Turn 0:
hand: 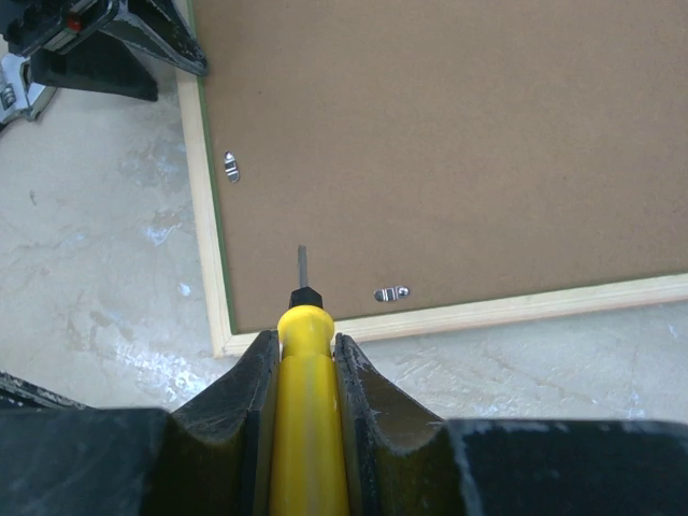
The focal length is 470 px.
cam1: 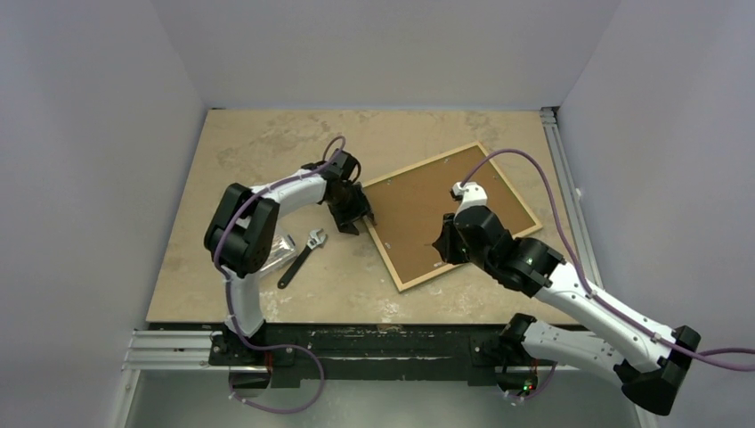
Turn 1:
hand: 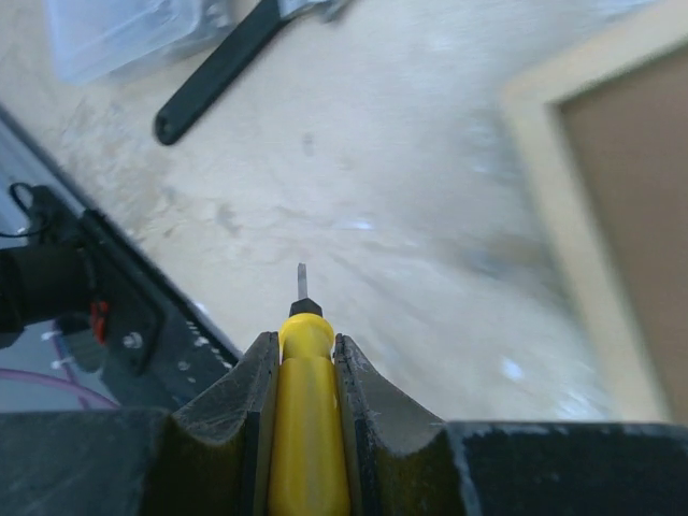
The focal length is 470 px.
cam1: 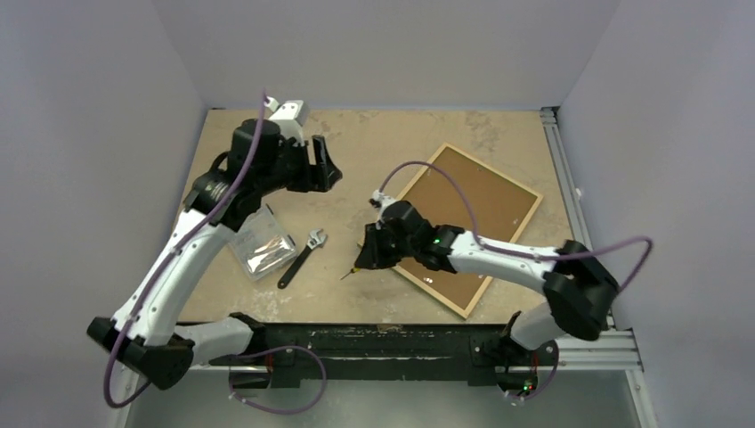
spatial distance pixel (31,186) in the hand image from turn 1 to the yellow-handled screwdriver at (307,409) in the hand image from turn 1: 41.5 cm
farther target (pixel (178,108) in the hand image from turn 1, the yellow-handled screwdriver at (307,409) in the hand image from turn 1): pixel (178,108) in the hand image from turn 1
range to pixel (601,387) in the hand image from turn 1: 19.2 cm
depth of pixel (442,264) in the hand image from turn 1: 22.0 cm
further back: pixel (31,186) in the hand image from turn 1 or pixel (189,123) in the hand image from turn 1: pixel (31,186) in the hand image from turn 1
